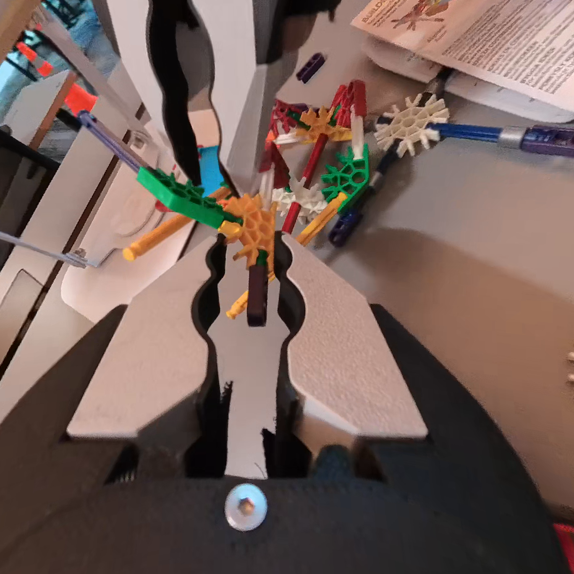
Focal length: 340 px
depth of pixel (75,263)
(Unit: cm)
Somewhere near 29.5 centimetres.
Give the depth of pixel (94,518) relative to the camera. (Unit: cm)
4.7 centimetres or so.
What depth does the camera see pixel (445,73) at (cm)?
About 19.8 centimetres from the camera.
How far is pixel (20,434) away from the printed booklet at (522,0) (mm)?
The distance is about 262 millimetres.
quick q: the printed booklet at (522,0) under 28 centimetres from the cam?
Yes
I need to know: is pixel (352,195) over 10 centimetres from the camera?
Yes
